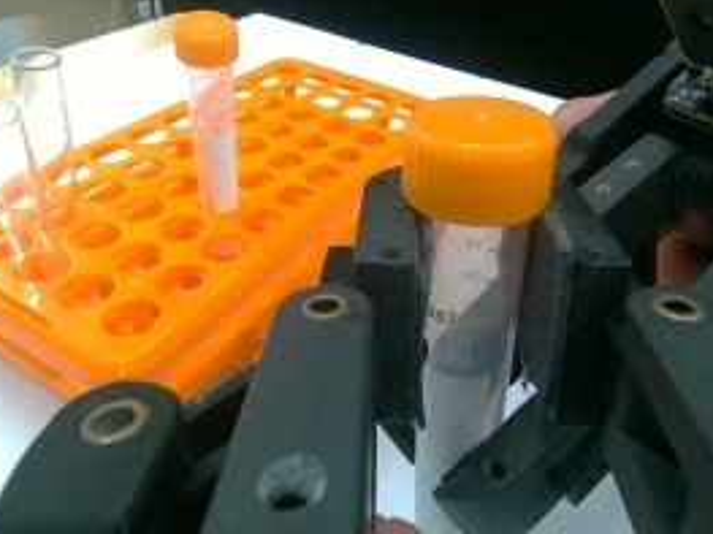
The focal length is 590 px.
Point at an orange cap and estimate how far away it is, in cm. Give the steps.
Pixel: (478, 166)
Edges: (405, 161), (551, 161)
Apparent span = 551 − 405 = 146 px
Physical span ≈ 2.2 cm
Distance from the camera = focal length × physical span / apparent span = 590 × 2.2 / 146 = 8.9 cm
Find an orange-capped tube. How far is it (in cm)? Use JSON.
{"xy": [201, 28], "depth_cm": 19.3}
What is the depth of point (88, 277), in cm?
20.9
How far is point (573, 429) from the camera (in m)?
0.101
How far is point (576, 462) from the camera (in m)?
0.105
